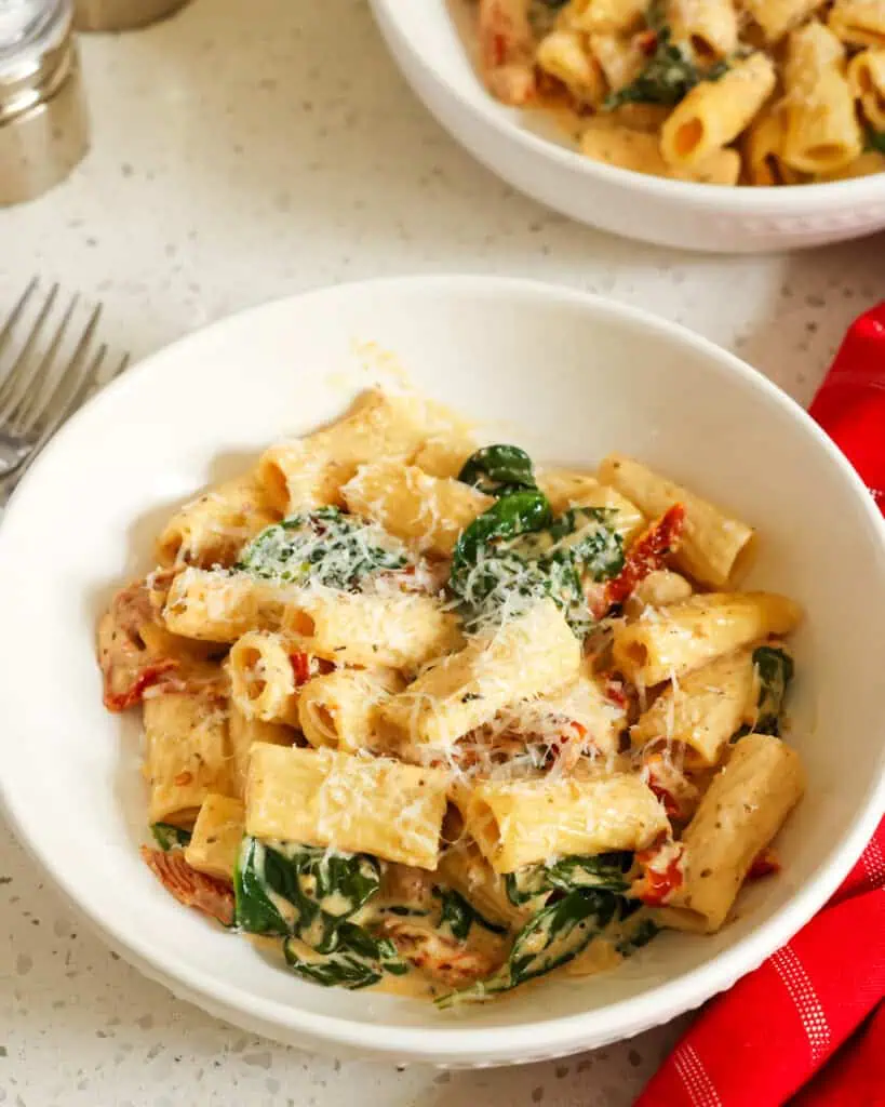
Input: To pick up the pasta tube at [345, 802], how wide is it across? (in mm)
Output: 21
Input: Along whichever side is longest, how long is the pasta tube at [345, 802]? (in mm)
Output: 45
